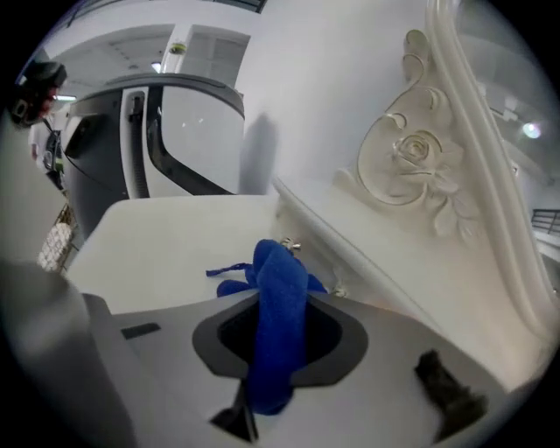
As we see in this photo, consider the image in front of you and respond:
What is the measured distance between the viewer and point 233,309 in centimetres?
6.6

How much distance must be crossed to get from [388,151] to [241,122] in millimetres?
434

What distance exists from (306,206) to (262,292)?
0.262 ft

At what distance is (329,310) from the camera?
68 millimetres

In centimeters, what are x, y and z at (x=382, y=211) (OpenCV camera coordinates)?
(14.5, -1.5, 16.1)

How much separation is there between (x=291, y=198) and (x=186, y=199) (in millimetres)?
233

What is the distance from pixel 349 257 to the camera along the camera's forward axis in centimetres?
8.5

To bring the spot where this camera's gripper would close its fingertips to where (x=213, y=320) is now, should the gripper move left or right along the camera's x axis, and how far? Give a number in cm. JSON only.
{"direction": "left", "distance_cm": 2.7}

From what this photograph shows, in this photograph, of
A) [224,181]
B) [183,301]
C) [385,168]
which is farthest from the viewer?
[224,181]

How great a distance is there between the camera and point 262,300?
0.082m

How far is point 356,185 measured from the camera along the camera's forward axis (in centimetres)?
19.1

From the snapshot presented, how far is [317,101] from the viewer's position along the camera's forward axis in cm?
26.1

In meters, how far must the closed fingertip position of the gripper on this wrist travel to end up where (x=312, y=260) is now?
0.046

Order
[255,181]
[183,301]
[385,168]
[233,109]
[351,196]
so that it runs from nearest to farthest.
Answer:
[183,301], [385,168], [351,196], [233,109], [255,181]

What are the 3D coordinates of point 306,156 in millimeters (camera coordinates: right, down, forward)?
(67, -172, 320)

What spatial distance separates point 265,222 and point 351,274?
0.174 meters

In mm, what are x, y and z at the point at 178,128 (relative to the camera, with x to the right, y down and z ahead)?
(-266, -242, 245)

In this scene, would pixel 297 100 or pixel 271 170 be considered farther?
pixel 271 170

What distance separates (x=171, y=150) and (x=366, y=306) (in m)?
0.463

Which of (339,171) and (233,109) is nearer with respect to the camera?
(339,171)

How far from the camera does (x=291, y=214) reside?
146 mm

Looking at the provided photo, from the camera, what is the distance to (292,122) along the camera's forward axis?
0.355 m

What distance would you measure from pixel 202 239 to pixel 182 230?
39 millimetres

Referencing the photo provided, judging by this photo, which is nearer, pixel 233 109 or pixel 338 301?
pixel 338 301

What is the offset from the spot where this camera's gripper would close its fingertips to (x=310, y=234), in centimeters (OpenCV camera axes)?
(3.5, -4.0, 2.0)

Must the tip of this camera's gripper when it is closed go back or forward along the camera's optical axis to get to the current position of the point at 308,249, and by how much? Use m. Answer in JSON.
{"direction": "forward", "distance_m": 0.023}

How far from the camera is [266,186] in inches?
20.39
